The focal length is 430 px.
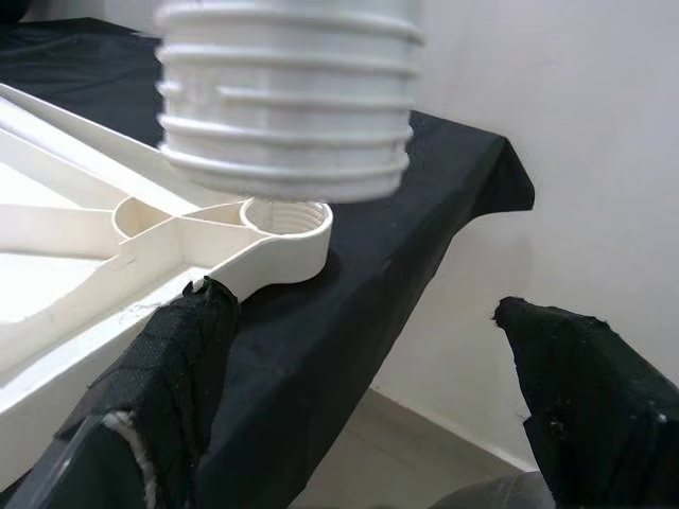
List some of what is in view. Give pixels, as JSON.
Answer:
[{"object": "socket", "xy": [288, 217]}]

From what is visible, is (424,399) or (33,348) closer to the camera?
(33,348)

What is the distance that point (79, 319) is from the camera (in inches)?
7.48

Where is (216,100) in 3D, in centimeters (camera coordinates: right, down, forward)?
(-3.0, -3.6, 10.1)

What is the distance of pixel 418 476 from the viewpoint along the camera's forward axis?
0.835m

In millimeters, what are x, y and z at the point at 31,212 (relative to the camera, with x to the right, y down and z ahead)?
(-166, -23, 228)

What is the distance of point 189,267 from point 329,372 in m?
0.096

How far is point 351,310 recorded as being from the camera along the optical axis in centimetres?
25.2

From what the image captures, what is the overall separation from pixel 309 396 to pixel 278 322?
39 mm

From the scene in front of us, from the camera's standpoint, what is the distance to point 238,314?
0.102 metres

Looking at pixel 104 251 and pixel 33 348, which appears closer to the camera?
pixel 33 348

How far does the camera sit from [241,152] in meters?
0.103

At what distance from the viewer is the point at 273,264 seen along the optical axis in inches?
9.17

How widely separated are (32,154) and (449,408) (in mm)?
791

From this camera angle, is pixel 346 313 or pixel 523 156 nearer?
pixel 346 313

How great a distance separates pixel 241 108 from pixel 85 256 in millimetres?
185

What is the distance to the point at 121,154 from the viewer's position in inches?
11.82

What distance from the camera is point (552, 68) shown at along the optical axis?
19.98 inches
